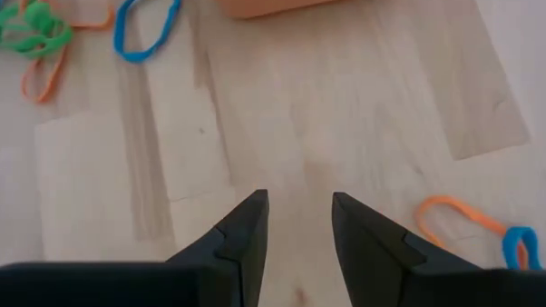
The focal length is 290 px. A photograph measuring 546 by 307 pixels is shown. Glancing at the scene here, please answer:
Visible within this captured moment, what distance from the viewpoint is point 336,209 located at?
0.10 metres

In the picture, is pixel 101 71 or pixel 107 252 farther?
pixel 101 71

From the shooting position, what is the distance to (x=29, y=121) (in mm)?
218

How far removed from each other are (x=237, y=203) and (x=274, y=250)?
38mm

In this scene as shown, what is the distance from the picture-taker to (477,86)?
18.8 cm

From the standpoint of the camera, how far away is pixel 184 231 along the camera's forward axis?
0.19 m

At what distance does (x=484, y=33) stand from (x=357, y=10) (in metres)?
0.09

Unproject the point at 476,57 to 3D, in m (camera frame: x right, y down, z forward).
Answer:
(0.134, -0.063, 0.191)

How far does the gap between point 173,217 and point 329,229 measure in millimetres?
102

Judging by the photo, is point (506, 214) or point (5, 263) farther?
point (5, 263)

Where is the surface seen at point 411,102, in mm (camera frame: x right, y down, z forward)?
(90, -33, 191)

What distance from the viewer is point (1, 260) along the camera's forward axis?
20.4 centimetres

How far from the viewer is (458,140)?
184 millimetres

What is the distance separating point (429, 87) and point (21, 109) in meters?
0.29

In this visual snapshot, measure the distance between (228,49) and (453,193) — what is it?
17.7 centimetres

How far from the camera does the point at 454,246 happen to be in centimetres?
17.5

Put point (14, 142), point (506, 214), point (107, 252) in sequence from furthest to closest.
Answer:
point (14, 142) → point (107, 252) → point (506, 214)

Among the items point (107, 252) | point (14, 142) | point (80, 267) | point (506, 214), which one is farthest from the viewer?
point (14, 142)

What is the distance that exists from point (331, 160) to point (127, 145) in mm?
142

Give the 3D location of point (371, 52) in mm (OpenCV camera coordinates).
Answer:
(67, -69, 199)

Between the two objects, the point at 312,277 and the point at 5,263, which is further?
the point at 5,263

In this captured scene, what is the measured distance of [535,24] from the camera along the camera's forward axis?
7.46 inches

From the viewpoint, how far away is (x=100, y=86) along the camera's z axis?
216 mm
